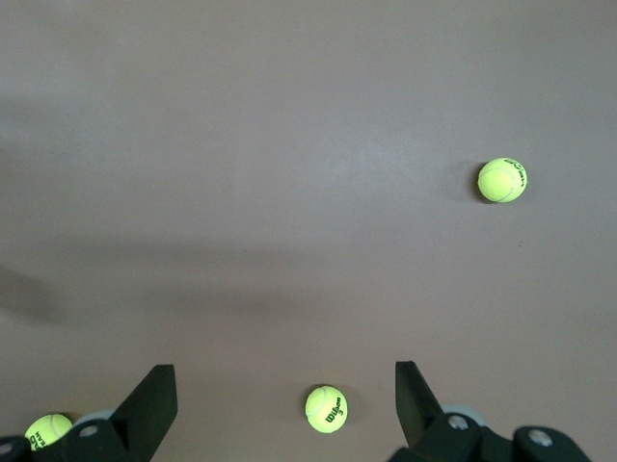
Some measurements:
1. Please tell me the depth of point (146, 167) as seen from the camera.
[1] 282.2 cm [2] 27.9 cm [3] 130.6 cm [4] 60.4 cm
4
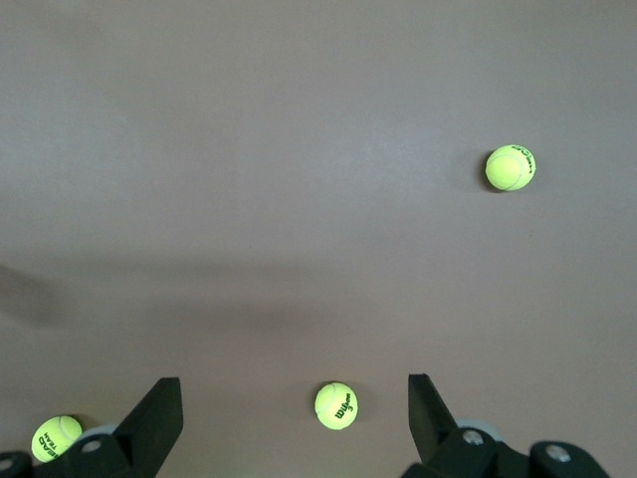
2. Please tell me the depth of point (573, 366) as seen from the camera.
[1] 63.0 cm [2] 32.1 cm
1
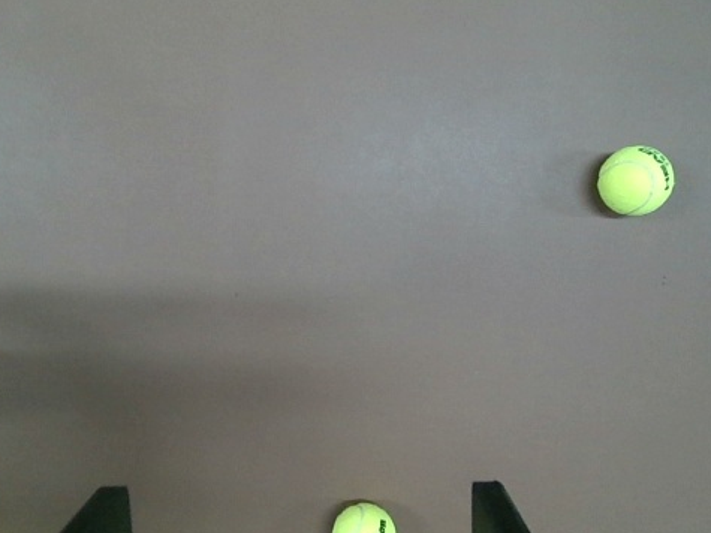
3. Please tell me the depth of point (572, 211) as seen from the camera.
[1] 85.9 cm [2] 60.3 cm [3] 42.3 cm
2
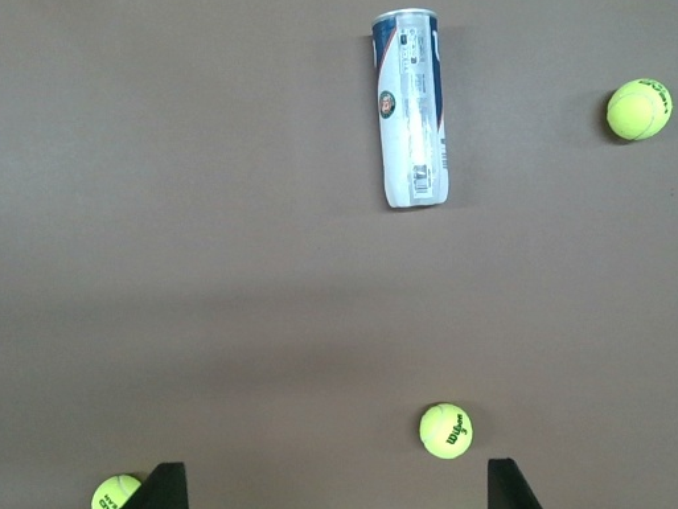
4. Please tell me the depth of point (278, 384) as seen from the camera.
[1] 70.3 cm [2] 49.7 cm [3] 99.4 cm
1
